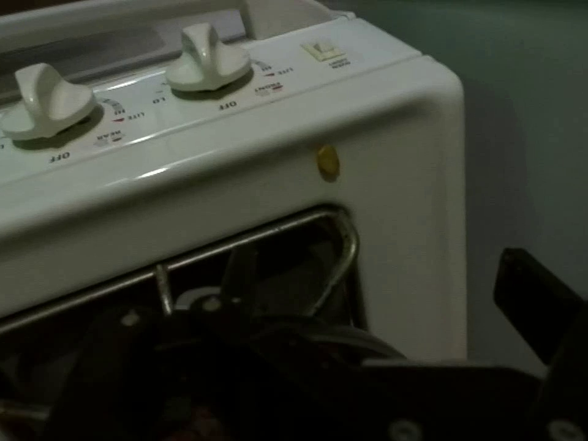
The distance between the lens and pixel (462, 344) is 0.335 m.
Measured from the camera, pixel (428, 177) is 0.257 m away.
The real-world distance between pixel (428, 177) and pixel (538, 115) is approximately 0.065 m.
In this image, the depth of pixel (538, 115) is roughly 0.242 m.
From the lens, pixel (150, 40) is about 0.338 m away.
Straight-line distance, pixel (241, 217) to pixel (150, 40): 0.189 m.
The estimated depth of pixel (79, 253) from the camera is 0.211 m.
